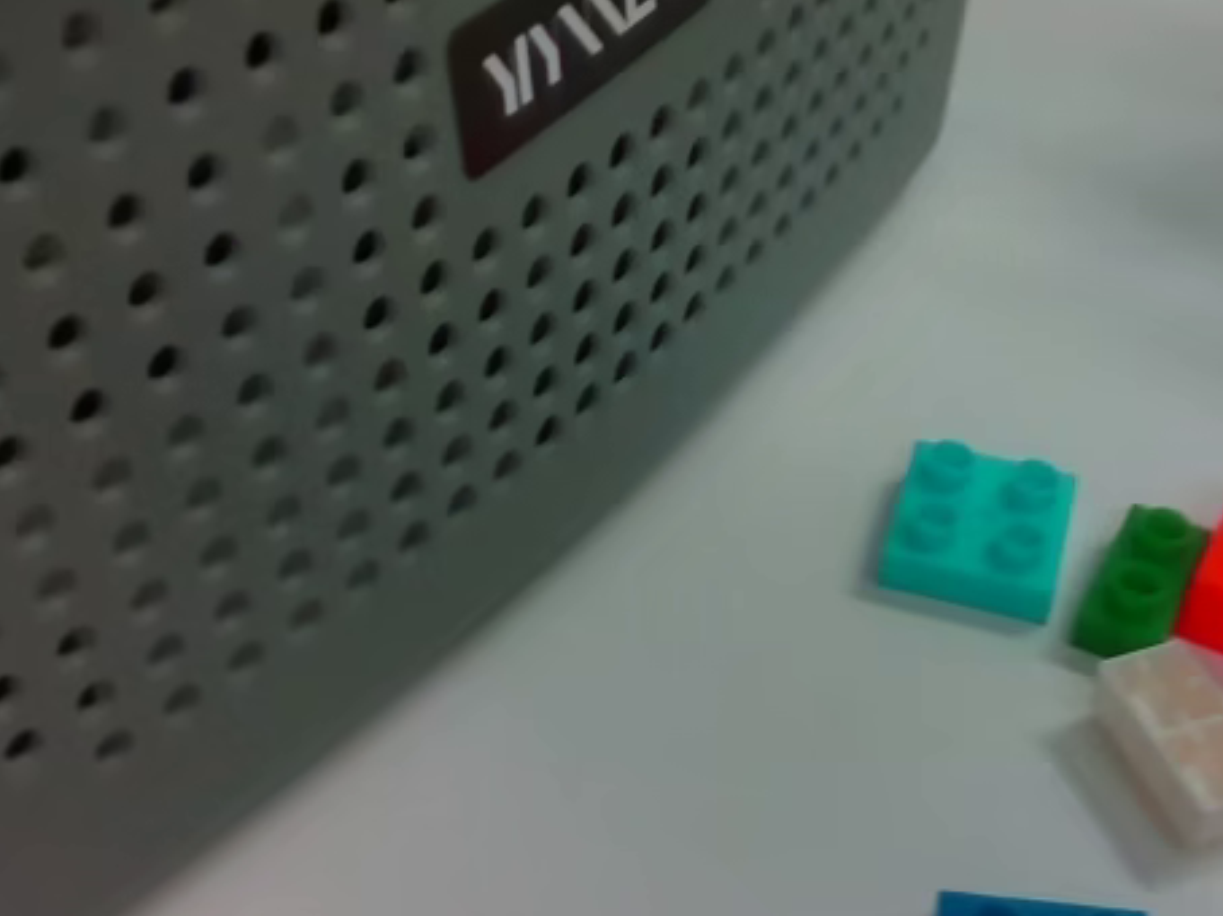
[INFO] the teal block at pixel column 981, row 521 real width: 31 millimetres.
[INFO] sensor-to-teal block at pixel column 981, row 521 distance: 299 millimetres.
